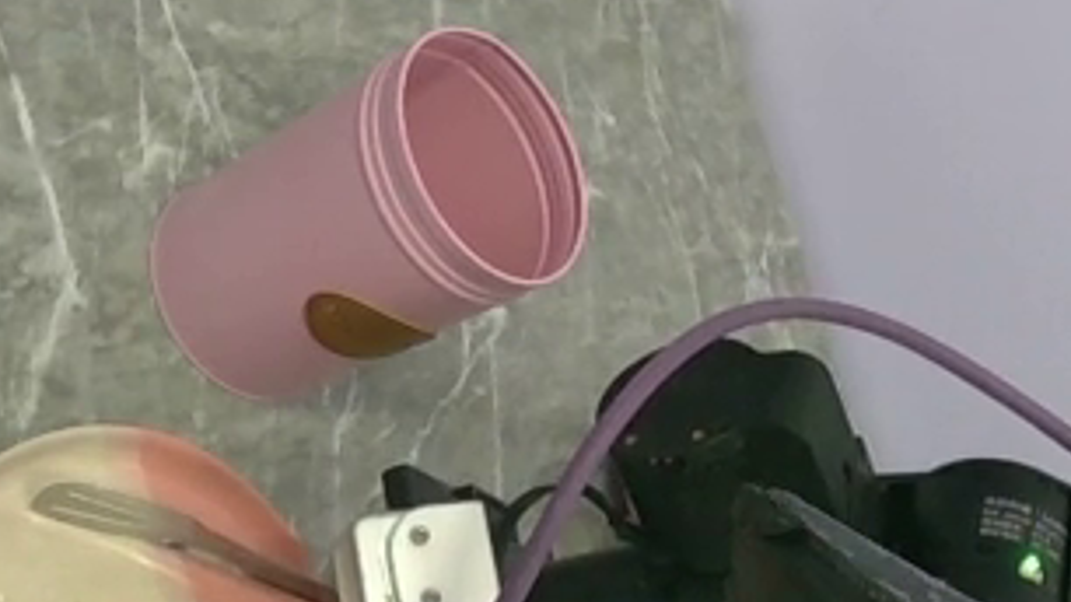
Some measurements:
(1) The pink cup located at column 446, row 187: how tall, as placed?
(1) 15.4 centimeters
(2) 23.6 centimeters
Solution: 1
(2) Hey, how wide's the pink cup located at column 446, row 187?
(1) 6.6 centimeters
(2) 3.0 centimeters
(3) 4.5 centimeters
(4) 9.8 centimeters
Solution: 4
